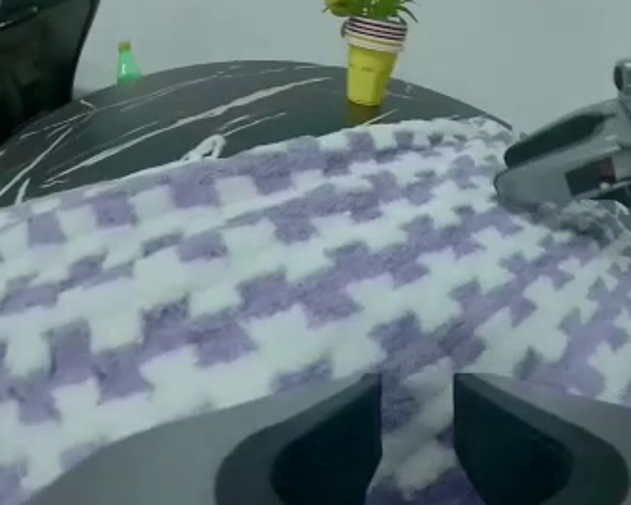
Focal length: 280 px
- Need the closer of the point at 181,255 and the point at 453,208 to the camera. Reply in plain English.
- Between the point at 453,208 and the point at 181,255, the nearer to the camera turns out to be the point at 181,255.
- Does the camera see the point at 362,36 at a greater distance than the point at 356,404? Return a boolean.
- true
- Determine whether the point at 511,76 is positioned farther from the camera than the point at 390,25. Return a boolean.
- true
- How far apart are the point at 356,404 and the point at 181,255 in real space, point to point? Reply in plain English.
- The distance separating the point at 356,404 and the point at 181,255 is roughly 4.9 in.
- Estimate depth: the point at 219,38. Reply in plain English.
- The distance from the camera to the point at 219,38 is 30.3 in.
- How far from the point at 219,38 is the point at 390,25? Reply in plain English.
- Going straight from the point at 390,25 to the point at 219,38 covers 29.2 in.
- what's the real distance the point at 511,76 to the point at 453,208
Reply in plain English.
- The estimated distance from the point at 453,208 to the point at 511,76 is 25.8 in.
